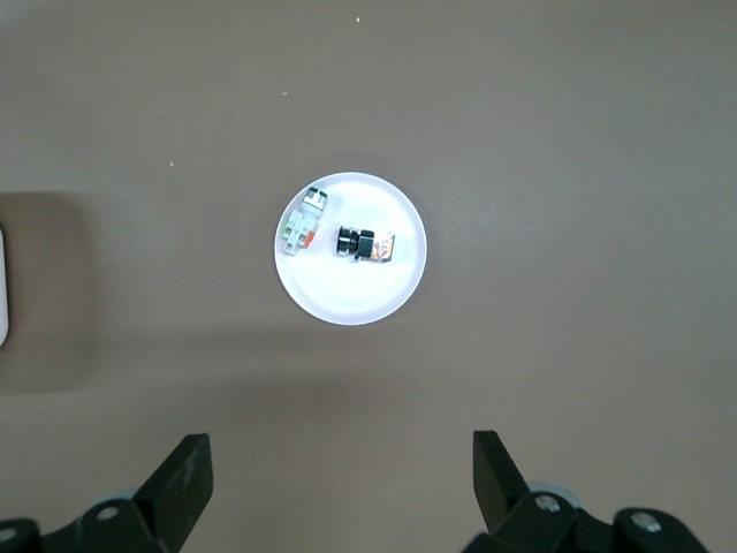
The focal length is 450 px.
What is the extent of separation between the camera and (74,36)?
55.5 cm

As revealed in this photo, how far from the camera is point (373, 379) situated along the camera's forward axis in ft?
1.83

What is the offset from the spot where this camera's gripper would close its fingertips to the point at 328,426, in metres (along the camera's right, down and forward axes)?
(-0.043, 0.127, 0.397)

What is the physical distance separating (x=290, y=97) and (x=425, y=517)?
554 millimetres

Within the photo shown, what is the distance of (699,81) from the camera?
539 millimetres

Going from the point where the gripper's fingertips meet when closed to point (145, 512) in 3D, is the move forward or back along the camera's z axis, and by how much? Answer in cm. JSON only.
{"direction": "back", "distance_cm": 5.2}

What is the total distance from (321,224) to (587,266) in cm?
33.2

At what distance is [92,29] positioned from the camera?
55.4 cm

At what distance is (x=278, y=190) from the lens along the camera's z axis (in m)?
0.56

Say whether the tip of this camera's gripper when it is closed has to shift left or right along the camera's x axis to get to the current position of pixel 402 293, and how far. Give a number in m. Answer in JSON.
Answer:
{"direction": "right", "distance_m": 0.049}

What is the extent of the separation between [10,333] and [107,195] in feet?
0.72

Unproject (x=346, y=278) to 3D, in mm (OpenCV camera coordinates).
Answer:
(-31, 0, 553)

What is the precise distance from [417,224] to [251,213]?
20.6cm

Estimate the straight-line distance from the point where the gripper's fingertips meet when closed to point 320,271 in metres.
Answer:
0.40

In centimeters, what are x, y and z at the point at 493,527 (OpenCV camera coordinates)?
(3.3, 6.7, 12.0)

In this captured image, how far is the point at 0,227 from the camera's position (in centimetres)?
56.3

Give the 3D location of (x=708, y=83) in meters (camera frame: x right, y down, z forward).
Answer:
(0.411, -0.237, 0.538)

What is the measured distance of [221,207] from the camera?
557 mm

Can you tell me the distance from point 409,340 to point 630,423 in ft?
0.97

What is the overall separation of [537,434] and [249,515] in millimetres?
380

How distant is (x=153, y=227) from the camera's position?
559mm

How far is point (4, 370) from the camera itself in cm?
56.8
